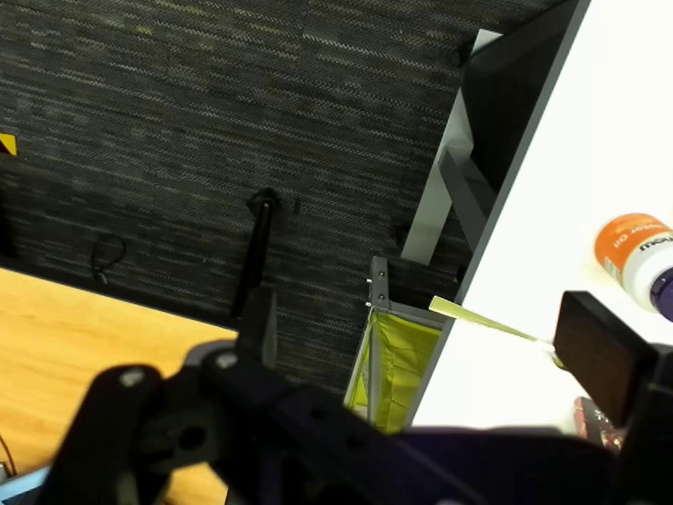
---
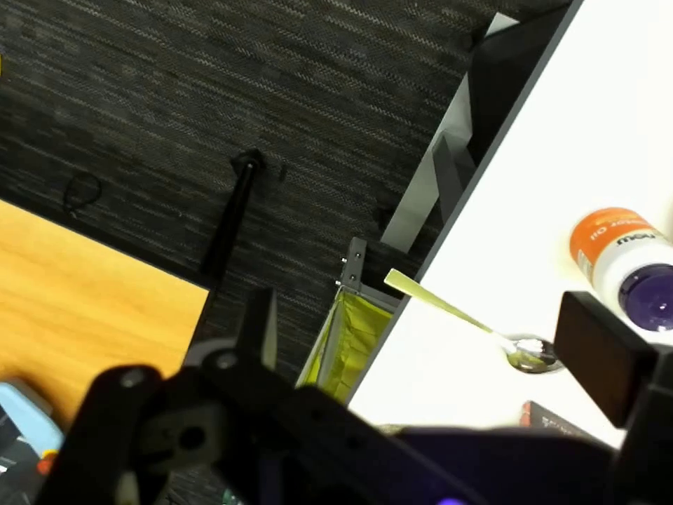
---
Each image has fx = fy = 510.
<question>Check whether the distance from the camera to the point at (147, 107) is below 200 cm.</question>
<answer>yes</answer>
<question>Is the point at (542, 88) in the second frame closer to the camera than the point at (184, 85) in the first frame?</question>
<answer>yes</answer>
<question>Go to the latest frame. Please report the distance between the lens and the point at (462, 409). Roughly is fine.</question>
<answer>about 55 cm</answer>
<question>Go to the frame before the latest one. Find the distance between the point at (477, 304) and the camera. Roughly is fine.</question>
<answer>about 54 cm</answer>
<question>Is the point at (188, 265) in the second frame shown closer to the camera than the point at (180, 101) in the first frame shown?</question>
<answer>no</answer>
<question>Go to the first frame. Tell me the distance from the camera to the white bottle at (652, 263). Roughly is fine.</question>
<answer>about 43 cm</answer>
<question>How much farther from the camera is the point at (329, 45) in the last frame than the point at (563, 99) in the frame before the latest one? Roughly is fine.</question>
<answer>68 cm</answer>
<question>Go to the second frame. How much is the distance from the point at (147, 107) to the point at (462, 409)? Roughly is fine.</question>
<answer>about 106 cm</answer>
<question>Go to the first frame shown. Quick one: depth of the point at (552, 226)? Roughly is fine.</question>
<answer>about 50 cm</answer>
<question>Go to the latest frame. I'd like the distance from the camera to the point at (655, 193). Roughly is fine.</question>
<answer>about 44 cm</answer>
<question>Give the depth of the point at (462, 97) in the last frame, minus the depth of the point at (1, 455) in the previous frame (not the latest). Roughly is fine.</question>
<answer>29 cm</answer>
